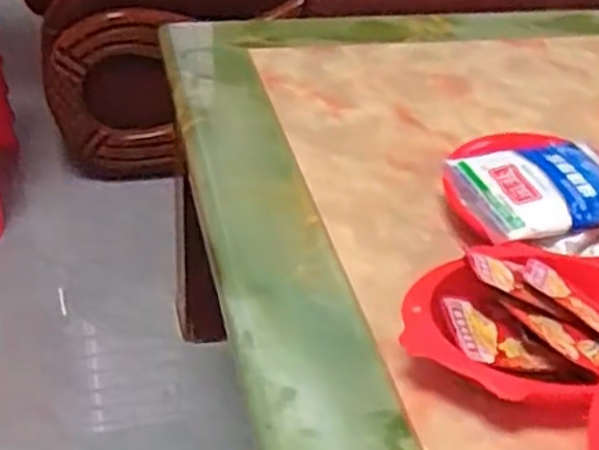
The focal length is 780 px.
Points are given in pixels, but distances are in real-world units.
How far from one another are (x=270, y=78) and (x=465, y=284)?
1.366 feet

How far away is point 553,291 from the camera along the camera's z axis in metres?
0.583

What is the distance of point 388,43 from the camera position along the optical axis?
40.74 inches

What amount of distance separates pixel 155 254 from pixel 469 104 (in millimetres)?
686

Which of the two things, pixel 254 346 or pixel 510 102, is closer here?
pixel 254 346

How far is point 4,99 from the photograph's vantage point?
1.630m

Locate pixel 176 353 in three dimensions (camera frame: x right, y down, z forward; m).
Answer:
(-0.201, 0.209, 1.276)

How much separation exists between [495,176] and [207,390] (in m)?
0.669

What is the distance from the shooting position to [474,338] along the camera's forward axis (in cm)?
56.2

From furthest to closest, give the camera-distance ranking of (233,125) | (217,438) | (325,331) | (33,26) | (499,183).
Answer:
(33,26) > (217,438) > (233,125) > (499,183) > (325,331)

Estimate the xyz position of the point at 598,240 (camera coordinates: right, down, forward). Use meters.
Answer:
(0.263, 0.014, 0.690)

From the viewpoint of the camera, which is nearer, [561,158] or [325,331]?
[325,331]

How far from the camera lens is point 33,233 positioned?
56.38 inches

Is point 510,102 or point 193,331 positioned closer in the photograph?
point 510,102

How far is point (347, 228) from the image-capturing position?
27.87 inches

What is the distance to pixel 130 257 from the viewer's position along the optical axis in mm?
1404

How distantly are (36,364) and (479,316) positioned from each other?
0.918m

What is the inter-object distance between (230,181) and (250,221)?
7.2 cm

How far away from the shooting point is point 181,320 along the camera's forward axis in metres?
1.292

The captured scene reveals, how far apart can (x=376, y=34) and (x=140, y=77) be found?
0.561m

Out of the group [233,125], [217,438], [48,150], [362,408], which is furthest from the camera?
[48,150]

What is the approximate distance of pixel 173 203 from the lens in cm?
149.9

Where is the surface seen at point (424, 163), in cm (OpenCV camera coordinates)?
(12.7, -6.2, 79.7)
